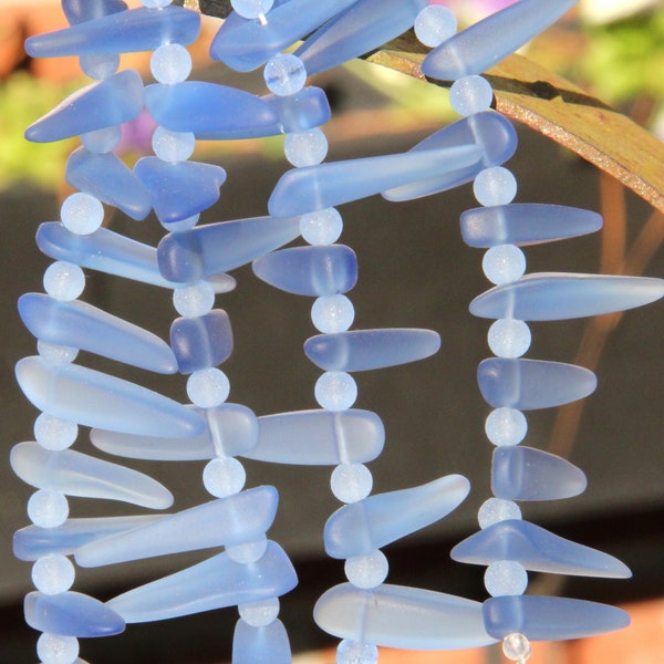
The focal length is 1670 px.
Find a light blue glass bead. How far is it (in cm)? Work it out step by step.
Location: (361, 177)
Endpoints: (268, 201), (480, 151)
Size in the image = √((480 − 268)² + (201 − 151)²) = 218 px
Real size ≈ 1.9 cm
Depth = focal length × real size ÷ size in the image = 1670 × 1.9 ÷ 218 = 14.6 cm
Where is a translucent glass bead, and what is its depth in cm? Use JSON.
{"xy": [495, 186], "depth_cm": 15.5}
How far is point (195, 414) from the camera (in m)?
0.147
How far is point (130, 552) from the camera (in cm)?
14.8
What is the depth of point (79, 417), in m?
0.149
